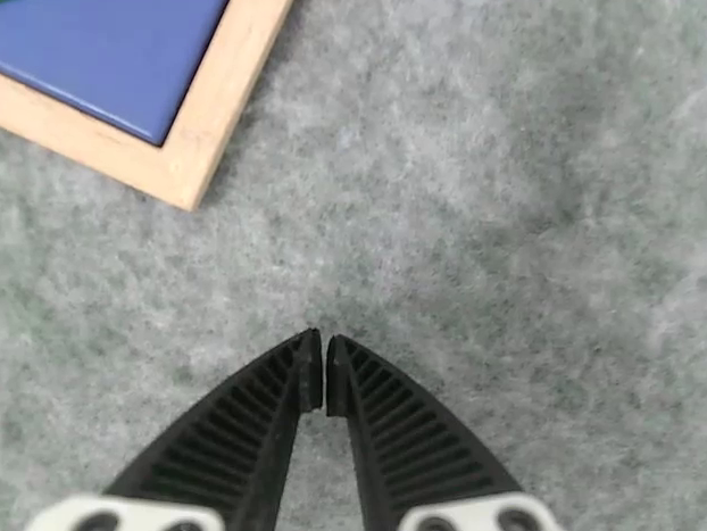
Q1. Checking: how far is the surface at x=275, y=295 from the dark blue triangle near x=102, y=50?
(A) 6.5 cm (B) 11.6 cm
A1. A

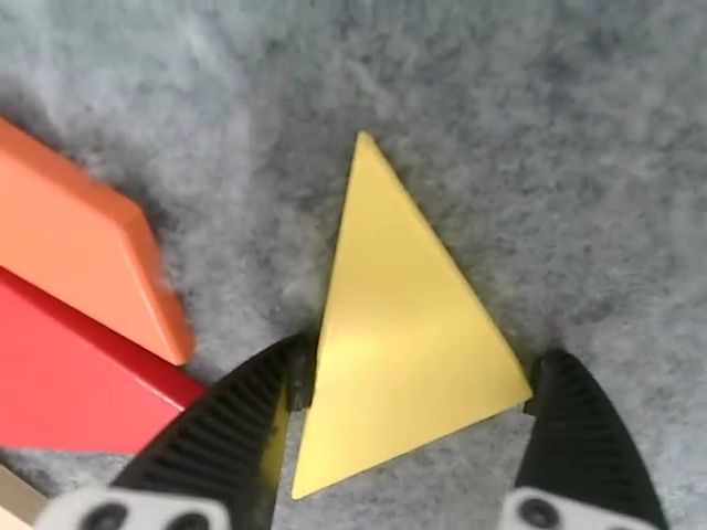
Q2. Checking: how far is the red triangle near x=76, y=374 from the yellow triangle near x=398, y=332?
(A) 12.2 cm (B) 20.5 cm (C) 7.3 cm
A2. C

